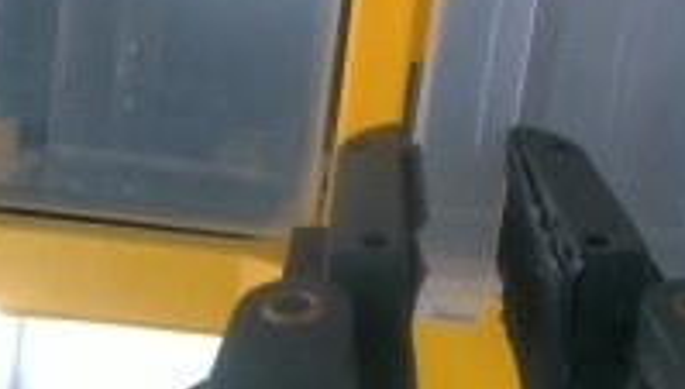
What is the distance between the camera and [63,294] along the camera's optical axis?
139 millimetres

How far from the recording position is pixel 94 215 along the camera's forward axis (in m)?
0.135

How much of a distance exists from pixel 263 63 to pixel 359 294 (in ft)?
0.207

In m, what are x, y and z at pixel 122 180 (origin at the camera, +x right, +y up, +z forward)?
(-0.038, 0.003, 0.130)

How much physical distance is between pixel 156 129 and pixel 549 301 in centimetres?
7.6

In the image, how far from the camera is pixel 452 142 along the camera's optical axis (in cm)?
10.5

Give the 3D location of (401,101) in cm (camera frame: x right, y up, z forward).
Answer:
(1.0, 1.6, 12.9)

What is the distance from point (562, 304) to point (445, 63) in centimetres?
4.1

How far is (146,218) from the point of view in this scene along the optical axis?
5.29 inches

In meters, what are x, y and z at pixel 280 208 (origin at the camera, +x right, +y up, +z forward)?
(-0.011, -0.002, 0.132)

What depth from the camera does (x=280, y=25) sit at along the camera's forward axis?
0.129 metres

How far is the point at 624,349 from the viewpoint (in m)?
0.077

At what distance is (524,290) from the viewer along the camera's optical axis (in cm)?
8.9

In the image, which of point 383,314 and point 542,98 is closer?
point 383,314

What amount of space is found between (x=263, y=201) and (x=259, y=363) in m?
0.068

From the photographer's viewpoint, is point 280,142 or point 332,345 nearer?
point 332,345

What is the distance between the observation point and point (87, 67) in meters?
0.126

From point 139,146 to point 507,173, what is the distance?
63 mm

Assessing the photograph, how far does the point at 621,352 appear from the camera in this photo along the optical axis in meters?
0.077

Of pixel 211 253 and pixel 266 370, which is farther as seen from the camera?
pixel 211 253

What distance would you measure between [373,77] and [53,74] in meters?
0.053
